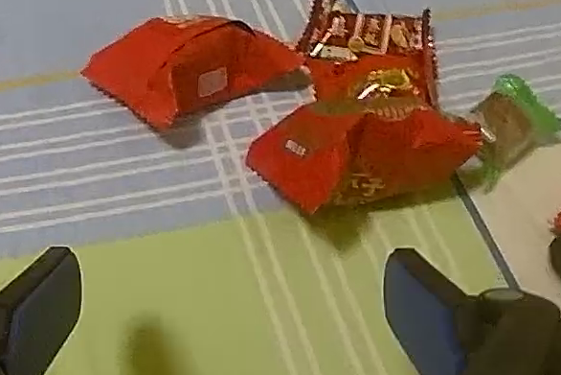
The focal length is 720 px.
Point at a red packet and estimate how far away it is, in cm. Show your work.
Pixel: (191, 77)
Edge pixels: (104, 92), (276, 37)
Apparent size = √((276 - 104)² + (92 - 37)²) = 181 px
Real size ≈ 6.7 cm
Depth = focal length × real size / apparent size = 720 × 6.7 / 181 = 26.7 cm
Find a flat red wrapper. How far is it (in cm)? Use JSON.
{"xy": [369, 36], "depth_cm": 27.1}
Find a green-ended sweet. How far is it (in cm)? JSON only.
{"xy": [512, 128], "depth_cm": 23.6}
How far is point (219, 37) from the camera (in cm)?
25.1
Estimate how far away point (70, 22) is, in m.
0.29
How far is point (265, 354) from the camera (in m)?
0.19
